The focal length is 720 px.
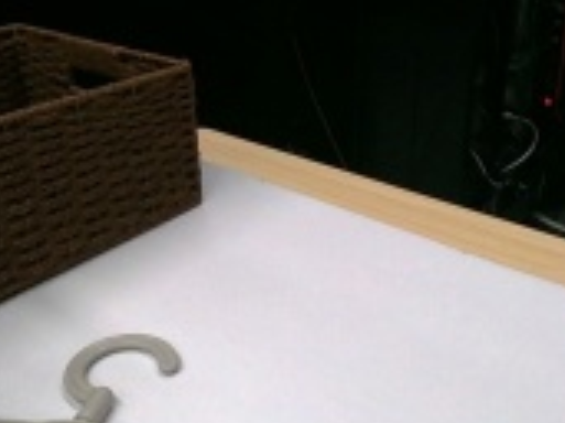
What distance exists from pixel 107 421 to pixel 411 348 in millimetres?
178

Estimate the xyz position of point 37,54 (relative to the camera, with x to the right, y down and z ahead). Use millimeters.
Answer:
(-240, -154, 694)

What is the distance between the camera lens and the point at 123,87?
511mm

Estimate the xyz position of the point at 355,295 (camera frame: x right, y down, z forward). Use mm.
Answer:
(47, 56, 477)

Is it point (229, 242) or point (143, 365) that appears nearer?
point (143, 365)

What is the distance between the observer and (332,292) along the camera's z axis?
481 millimetres

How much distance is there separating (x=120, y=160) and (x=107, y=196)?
0.029 meters

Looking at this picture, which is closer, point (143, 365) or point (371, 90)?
point (143, 365)

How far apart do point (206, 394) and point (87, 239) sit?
0.588 feet

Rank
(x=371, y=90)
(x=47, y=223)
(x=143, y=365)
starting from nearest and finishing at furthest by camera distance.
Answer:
(x=143, y=365), (x=47, y=223), (x=371, y=90)

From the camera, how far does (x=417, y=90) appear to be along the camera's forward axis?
64.24 inches

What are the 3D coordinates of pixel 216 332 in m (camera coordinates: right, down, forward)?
(-0.042, 0.075, 0.447)

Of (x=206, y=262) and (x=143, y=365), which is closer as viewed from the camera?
(x=143, y=365)

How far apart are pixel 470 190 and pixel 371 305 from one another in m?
1.320

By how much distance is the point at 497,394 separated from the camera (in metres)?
0.388

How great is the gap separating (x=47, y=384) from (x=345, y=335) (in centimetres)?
17.7

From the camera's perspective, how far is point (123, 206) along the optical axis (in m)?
0.541

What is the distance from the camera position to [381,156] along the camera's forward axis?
5.755 feet

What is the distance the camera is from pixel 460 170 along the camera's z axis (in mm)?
1651

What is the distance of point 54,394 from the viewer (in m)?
0.400

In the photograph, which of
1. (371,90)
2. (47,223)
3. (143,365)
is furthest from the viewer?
(371,90)

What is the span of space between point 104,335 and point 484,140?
144.2 cm

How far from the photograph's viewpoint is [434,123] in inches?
64.79
